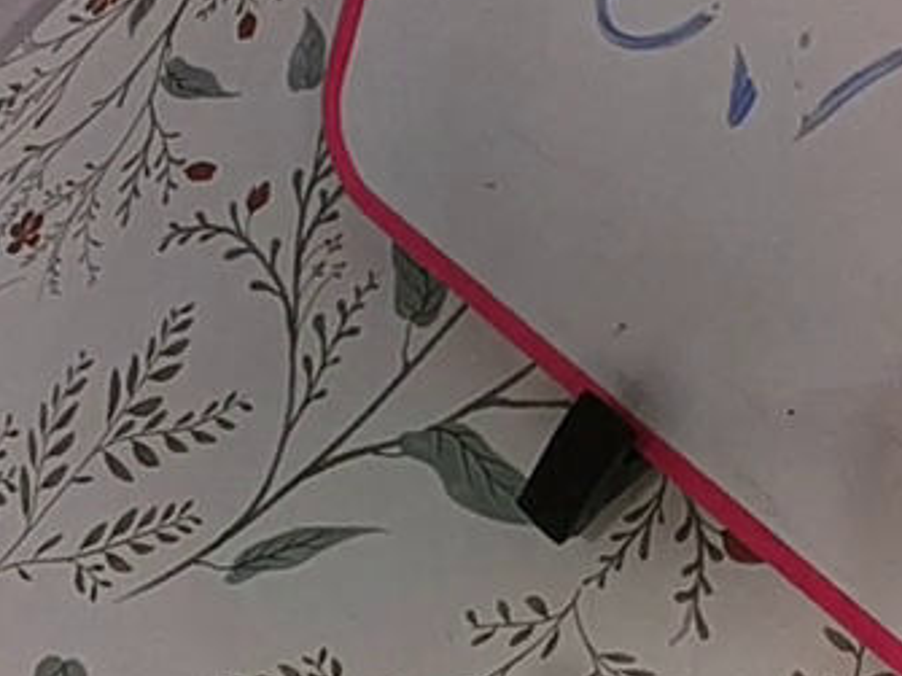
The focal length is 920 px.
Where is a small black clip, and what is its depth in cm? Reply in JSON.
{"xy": [593, 459], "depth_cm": 17.1}
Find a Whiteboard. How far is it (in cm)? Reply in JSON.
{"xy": [887, 82], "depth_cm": 12.9}
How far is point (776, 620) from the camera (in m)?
0.18
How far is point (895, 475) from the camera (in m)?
0.15
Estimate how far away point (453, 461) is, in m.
0.21
